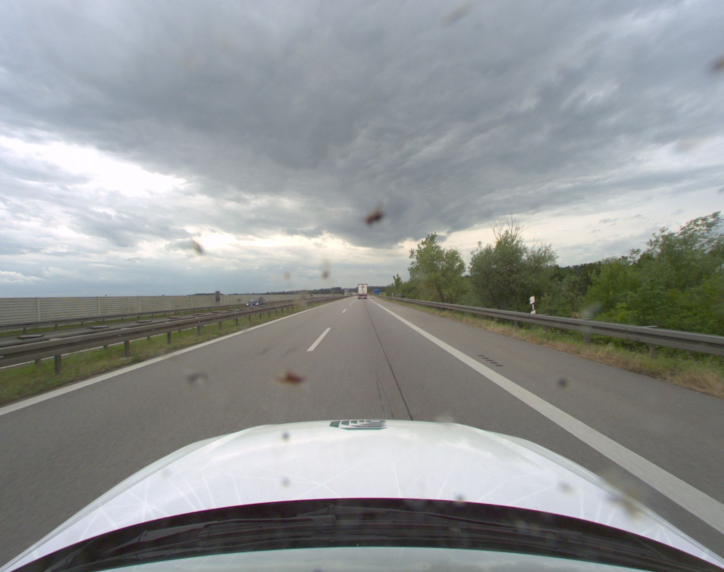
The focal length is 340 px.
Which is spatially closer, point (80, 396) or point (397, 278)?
point (80, 396)

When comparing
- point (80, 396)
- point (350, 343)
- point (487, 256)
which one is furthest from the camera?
point (487, 256)

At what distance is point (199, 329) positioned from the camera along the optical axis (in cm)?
1452

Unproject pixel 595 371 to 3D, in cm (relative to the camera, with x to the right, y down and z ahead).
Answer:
(420, 153, 629)

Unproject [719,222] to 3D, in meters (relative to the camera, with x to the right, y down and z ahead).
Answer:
(14.11, -2.47, 13.96)

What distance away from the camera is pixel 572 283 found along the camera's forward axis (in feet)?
69.8

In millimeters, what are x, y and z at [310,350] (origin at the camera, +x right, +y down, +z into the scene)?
(-1391, 1691, 9092)

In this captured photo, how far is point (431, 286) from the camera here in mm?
39563

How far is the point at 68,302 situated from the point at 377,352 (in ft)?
85.2

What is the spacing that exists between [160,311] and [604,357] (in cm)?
3422

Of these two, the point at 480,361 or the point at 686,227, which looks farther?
the point at 686,227

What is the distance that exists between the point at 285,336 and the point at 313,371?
5.95 m

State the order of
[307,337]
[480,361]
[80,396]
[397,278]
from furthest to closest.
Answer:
[397,278], [307,337], [480,361], [80,396]

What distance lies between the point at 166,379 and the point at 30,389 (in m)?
1.96

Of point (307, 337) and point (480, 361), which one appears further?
point (307, 337)

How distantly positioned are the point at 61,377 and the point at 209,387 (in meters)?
3.12

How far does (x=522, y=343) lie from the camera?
958cm

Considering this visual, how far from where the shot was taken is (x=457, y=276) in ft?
121

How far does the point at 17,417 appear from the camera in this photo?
13.9ft

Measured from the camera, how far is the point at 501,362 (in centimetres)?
716

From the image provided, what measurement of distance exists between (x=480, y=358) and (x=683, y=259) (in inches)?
471

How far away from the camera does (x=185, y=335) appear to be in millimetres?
12142

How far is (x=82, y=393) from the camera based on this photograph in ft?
17.1
